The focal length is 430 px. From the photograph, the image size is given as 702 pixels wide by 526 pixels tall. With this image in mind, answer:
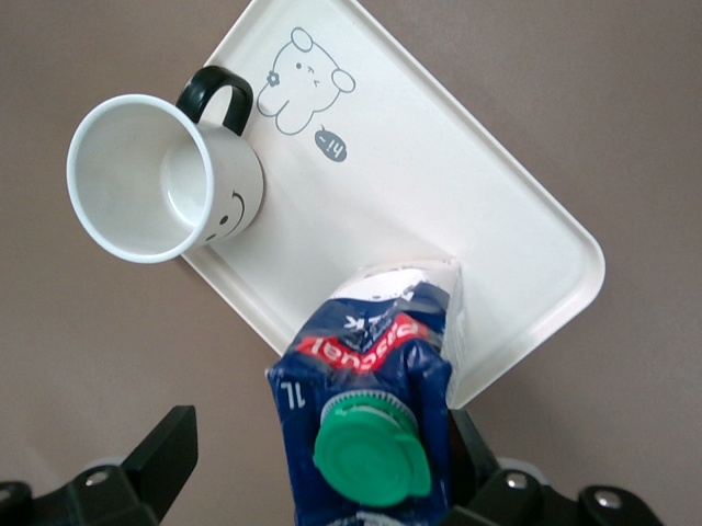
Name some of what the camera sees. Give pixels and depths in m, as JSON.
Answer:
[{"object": "white cup", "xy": [163, 181], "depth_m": 0.322}, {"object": "milk", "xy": [366, 373], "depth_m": 0.137}]

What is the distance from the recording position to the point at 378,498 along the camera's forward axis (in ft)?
0.427

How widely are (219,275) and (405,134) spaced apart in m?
0.178

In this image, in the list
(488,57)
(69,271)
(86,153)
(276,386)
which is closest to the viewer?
(276,386)

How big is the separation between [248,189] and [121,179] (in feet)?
0.277

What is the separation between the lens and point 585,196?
281 mm

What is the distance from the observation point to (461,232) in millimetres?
299

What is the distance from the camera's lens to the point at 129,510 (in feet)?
0.295

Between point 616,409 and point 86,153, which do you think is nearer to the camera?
point 86,153

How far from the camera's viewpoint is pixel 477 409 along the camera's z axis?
320mm

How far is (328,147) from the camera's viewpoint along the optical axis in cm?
30.5

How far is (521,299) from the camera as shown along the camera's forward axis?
0.299 meters

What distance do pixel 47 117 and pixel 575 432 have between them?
479 millimetres

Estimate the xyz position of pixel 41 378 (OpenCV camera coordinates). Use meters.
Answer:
(-0.289, 0.106, 0.389)

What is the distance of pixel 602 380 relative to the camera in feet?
0.984

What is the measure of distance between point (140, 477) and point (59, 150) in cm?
33.2

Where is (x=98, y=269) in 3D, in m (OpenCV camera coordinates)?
(-0.217, 0.004, 0.358)

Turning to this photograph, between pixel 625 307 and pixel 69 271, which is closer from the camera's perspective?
pixel 625 307
